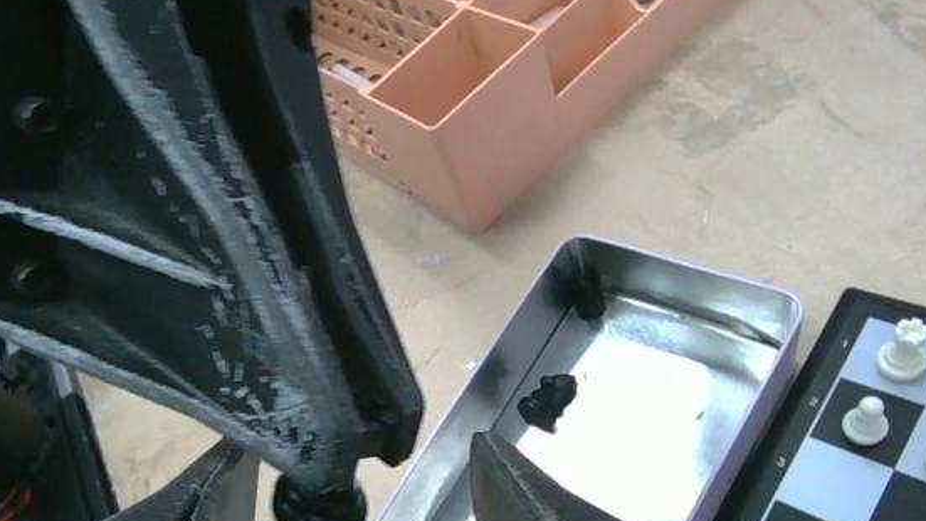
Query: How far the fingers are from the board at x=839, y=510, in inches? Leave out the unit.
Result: 9.3
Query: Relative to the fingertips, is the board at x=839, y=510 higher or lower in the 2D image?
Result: lower
